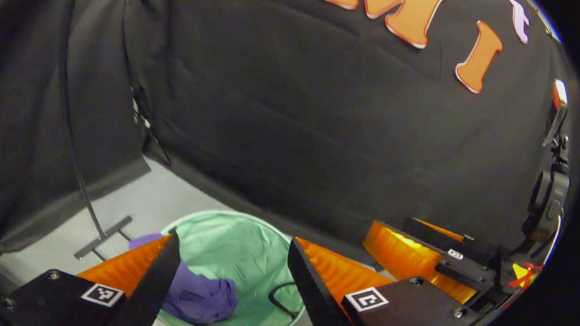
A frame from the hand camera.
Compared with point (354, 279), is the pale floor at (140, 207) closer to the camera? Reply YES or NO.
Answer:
NO.
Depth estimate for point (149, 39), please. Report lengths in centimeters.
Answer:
The depth is 58.6cm.
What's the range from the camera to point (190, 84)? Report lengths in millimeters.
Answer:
691mm from the camera.
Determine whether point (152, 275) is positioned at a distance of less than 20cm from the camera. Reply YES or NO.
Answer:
YES.
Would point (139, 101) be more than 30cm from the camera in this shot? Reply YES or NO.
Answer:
YES.
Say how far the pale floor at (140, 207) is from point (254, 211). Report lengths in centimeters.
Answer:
Close to 48.0cm.
